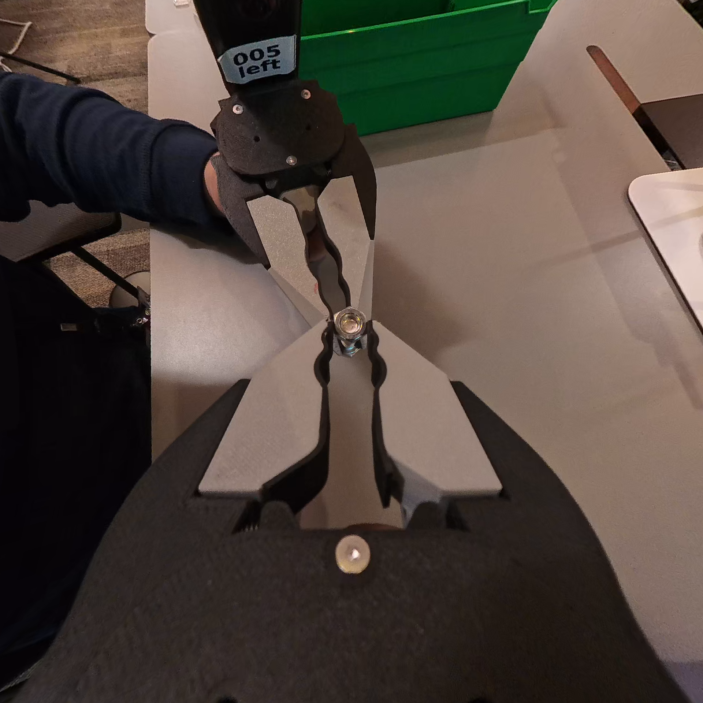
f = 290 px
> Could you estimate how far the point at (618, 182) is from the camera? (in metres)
0.33 m.
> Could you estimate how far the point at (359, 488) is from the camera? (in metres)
0.24 m.
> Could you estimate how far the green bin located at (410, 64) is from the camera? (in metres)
0.29 m.
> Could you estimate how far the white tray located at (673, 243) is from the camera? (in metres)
0.30 m.
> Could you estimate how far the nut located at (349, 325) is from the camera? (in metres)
0.15 m.
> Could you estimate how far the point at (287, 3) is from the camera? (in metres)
0.12 m.
